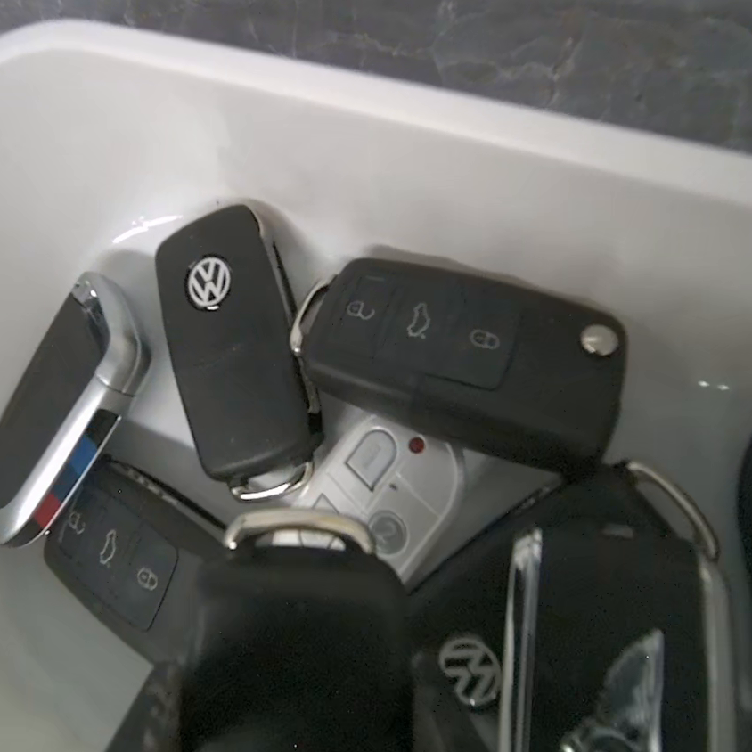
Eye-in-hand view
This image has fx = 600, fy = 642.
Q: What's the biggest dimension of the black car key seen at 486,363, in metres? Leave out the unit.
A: 0.064
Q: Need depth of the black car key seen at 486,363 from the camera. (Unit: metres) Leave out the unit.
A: 0.121
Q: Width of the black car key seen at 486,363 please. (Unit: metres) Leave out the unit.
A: 0.033
